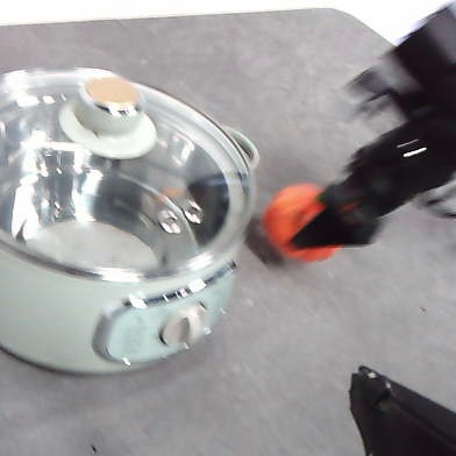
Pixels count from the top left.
- axial distance tip to the lid @ 104,140: 0.265 meters
- the lid @ 104,140 lateral offset: 0.050 meters left
- up/down move to align with the lid @ 104,140 (tool frame): 0.034 meters up
